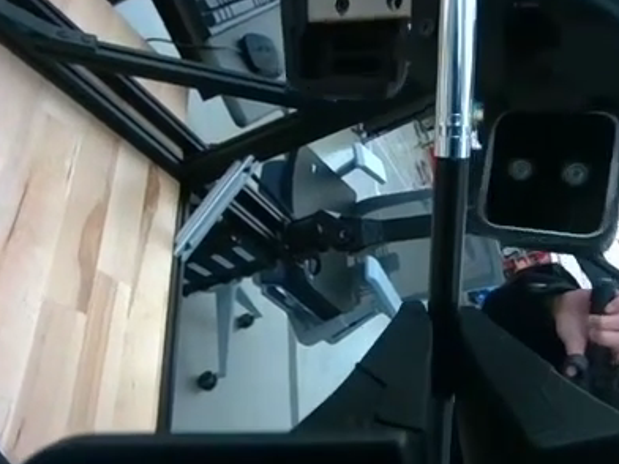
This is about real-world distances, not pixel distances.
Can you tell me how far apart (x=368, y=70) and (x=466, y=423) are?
139mm

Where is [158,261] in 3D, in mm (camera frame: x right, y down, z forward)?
(-167, 34, 614)

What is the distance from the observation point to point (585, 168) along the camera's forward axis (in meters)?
0.157

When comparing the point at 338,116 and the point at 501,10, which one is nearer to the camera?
the point at 501,10

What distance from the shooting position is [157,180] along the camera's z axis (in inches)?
25.97

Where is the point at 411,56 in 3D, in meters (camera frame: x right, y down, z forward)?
(0.032, -0.055, 0.158)

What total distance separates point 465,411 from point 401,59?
134 millimetres

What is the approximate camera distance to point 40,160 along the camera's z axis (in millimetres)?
519

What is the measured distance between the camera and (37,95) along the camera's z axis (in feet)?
1.773

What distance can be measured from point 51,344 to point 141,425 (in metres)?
0.117

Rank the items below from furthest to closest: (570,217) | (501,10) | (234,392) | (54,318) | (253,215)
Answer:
(234,392) > (253,215) > (54,318) > (570,217) > (501,10)

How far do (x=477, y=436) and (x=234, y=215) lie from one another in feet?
2.493

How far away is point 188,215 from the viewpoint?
0.695 metres

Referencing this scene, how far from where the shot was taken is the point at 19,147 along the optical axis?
50.5 centimetres

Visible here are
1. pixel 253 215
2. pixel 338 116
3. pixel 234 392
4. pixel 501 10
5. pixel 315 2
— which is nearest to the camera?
pixel 501 10

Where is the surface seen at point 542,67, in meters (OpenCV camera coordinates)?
(0.068, -0.049, 0.142)

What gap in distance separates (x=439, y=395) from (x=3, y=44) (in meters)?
0.567

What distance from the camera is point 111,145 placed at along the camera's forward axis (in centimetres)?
61.0

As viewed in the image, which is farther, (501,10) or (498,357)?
(501,10)

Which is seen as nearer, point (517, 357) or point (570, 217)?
point (517, 357)

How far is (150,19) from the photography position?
840 mm

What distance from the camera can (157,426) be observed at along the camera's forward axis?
1.740ft
